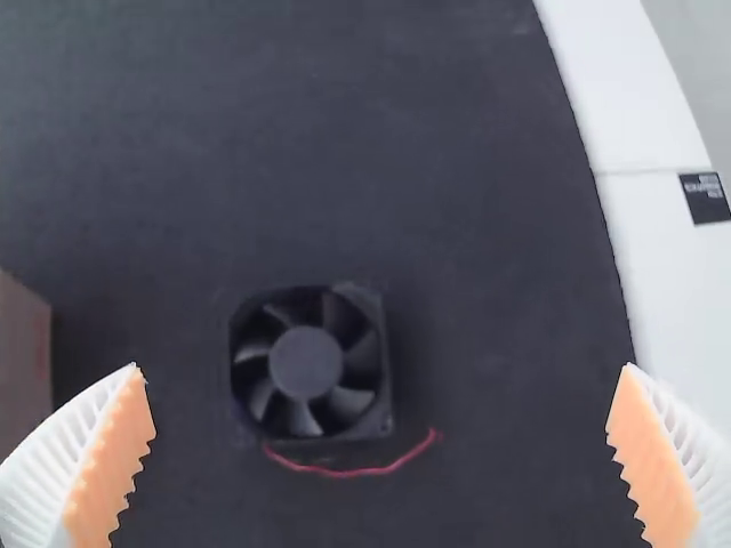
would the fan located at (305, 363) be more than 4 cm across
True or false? True
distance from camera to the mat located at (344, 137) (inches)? 17.3 in
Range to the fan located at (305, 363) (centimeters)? 35.9 cm
